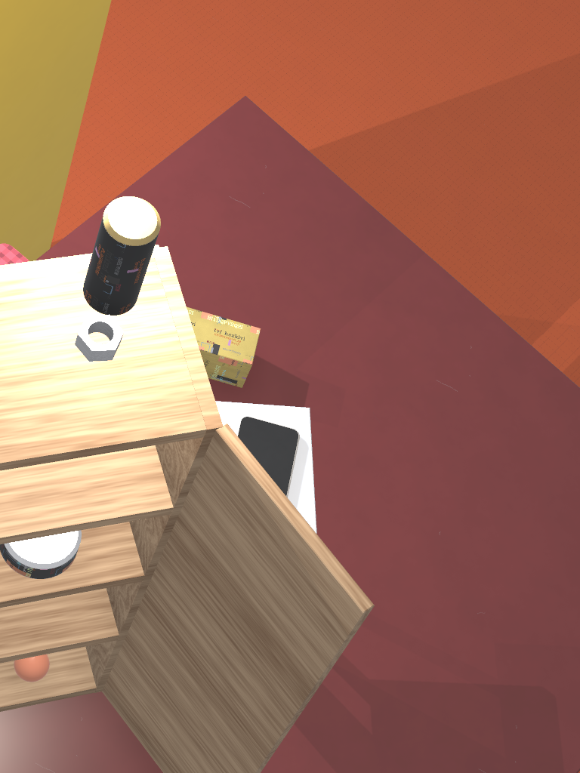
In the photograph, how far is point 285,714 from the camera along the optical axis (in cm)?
216.0

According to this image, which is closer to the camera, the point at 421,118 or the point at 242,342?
the point at 242,342

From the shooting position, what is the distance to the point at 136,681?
2454 millimetres

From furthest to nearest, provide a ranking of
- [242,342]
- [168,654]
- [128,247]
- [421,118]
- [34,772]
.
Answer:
[421,118] > [242,342] > [34,772] > [168,654] > [128,247]

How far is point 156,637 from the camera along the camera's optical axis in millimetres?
2337

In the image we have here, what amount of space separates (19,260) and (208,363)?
0.30 m

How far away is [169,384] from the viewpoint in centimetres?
197.9

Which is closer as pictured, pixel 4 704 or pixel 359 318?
pixel 4 704

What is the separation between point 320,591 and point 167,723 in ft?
1.80

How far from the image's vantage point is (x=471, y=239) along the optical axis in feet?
13.16

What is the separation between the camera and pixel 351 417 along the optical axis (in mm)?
2839

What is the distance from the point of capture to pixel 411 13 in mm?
4250

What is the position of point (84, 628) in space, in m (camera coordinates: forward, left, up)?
(2.398, 0.236, -0.277)

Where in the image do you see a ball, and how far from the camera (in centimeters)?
(32, 667), 250.2 centimeters

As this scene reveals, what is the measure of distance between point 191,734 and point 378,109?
1.98m

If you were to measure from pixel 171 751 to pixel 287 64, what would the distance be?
6.422 feet

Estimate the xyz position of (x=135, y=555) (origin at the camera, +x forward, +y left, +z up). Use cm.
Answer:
(226.6, 16.7, -18.4)

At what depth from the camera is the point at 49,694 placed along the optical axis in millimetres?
2532
